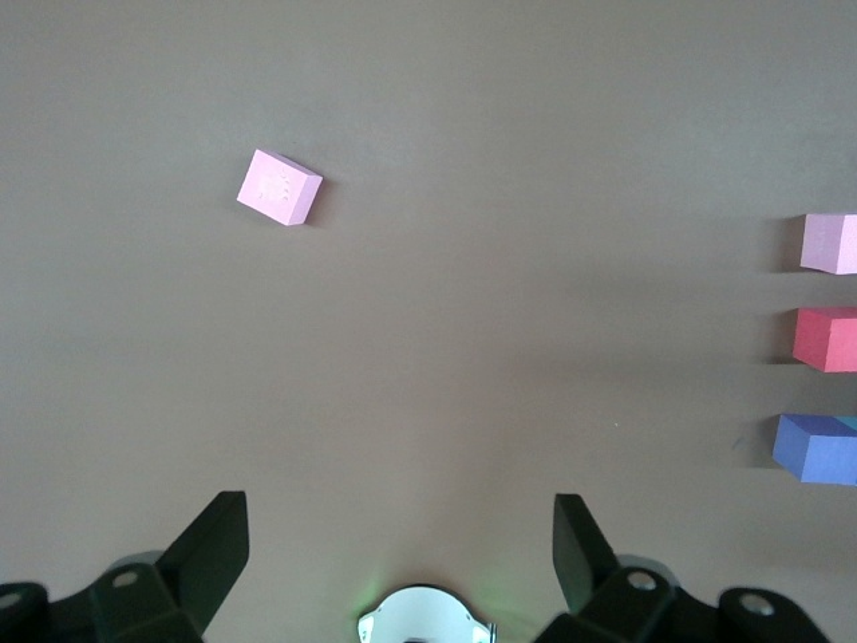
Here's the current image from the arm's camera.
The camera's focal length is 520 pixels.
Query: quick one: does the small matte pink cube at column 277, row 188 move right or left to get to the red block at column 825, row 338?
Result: right
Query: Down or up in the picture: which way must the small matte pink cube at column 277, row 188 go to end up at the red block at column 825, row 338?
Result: down
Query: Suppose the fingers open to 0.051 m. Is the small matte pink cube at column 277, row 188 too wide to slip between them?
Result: yes
